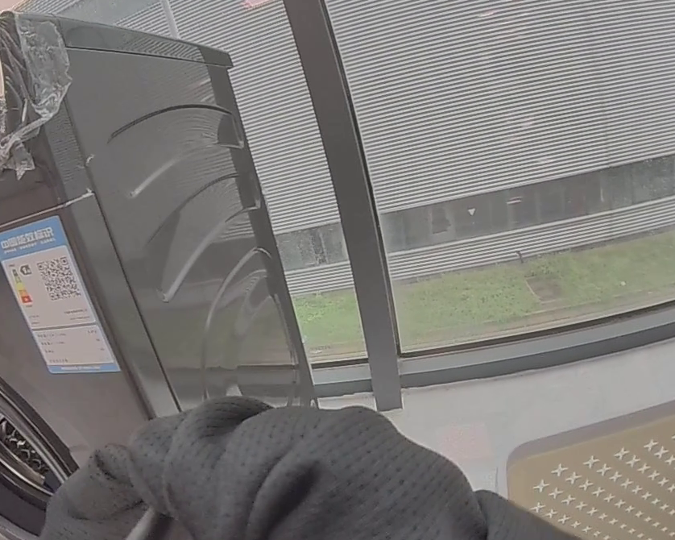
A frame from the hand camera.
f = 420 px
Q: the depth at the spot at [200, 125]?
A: 0.40 meters
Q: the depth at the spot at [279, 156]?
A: 0.90 meters
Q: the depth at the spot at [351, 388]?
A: 1.10 meters
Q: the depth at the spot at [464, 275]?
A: 1.04 meters
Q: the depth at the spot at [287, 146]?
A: 0.89 meters
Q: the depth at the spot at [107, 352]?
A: 0.24 meters
